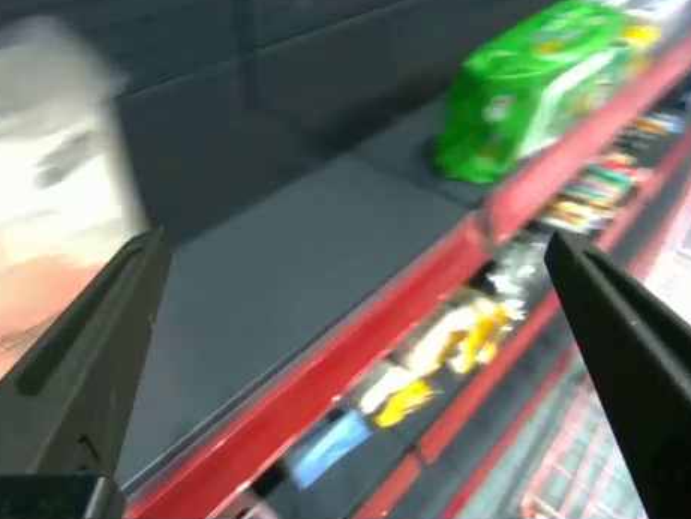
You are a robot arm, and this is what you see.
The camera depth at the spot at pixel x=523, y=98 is 0.367 m.
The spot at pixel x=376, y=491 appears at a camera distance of 0.638 m.
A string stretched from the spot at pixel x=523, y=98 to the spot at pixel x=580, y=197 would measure 0.765 m.
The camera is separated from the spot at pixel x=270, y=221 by 0.390 m.
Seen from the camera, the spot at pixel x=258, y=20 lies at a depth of 0.515 m.
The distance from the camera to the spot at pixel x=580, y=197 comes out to 1.043 m.
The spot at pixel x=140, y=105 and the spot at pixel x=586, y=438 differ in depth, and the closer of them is the spot at pixel x=140, y=105.
